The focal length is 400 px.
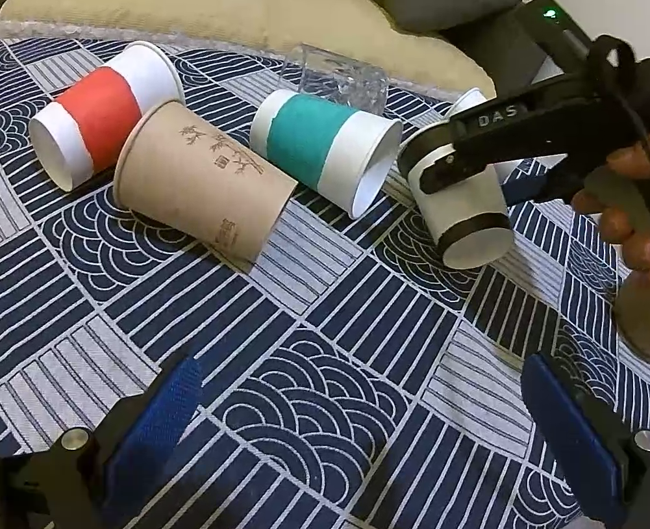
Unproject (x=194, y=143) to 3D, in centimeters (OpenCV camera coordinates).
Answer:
(-6.7, -6.0, 18.9)

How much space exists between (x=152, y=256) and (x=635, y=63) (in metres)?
0.268

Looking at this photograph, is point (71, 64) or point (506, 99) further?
point (71, 64)

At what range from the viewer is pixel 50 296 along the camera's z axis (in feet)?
0.562

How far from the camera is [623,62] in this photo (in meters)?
0.130

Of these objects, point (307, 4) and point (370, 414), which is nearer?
point (370, 414)

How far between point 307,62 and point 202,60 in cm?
14.8

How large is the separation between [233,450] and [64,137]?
0.184m

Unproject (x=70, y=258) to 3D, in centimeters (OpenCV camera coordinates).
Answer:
(-14.1, -0.2, 19.0)

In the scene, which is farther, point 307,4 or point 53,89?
point 307,4

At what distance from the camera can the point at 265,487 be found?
150 mm

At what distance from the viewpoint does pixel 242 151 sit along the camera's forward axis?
203 mm

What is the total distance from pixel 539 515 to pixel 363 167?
232 millimetres

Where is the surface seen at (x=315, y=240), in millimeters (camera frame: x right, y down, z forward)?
(-6, -16, 259)

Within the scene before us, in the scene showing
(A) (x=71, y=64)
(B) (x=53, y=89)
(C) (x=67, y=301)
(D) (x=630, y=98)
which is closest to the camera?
(D) (x=630, y=98)

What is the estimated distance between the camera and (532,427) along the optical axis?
8.03 inches

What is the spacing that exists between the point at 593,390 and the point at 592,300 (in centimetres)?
11.2

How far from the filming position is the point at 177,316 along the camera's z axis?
0.631 ft

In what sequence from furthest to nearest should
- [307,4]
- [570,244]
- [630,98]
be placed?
[307,4] > [570,244] > [630,98]

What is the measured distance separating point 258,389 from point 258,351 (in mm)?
21

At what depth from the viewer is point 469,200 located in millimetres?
244

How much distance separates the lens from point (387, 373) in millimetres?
209

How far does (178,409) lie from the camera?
0.323ft
